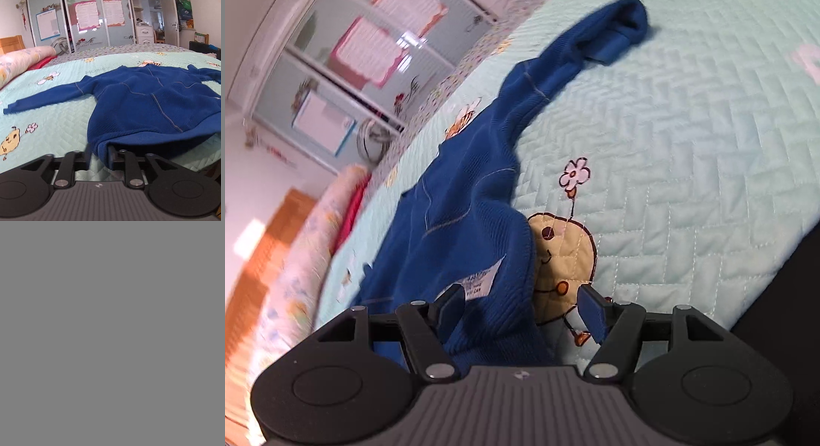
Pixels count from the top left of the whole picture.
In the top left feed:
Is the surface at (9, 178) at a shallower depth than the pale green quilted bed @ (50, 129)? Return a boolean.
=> true
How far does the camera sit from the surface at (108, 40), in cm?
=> Looks like 222.7 centimetres.
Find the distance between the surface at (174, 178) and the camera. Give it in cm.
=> It's roughly 6.0 centimetres from the lens.
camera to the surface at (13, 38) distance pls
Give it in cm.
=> Approximately 106.7 centimetres.
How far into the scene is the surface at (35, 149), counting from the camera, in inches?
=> Close to 8.0 inches.
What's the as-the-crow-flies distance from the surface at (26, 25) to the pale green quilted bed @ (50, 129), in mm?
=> Around 2503 millimetres, point to point.
